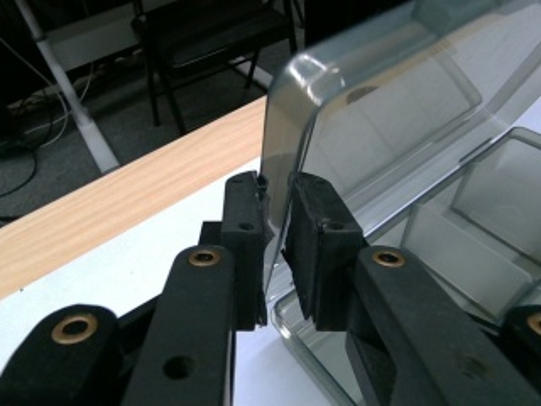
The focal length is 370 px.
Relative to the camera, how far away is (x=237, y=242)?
0.261 ft

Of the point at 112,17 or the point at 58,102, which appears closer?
the point at 112,17

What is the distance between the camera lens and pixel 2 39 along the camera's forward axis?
1268 millimetres

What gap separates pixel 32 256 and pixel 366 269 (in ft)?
0.965

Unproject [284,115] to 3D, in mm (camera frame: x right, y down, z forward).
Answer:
(3, -21, 89)

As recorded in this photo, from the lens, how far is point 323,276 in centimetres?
8.3

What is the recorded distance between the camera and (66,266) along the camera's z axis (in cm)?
24.5

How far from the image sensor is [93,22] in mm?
1288

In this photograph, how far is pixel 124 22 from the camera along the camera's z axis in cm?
133.5

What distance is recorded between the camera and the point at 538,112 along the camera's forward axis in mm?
308

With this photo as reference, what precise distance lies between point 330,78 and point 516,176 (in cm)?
22.7

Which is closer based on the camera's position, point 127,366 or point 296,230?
point 127,366

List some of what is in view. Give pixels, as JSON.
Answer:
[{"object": "organizer box", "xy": [501, 246]}]

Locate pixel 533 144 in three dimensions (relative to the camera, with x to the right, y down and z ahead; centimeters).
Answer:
(16.0, -3.6, 23.2)

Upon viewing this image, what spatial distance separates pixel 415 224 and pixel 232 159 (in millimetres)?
180

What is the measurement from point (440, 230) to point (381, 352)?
0.141m

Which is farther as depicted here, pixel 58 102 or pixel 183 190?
pixel 58 102

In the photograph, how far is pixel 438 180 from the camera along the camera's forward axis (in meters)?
0.213
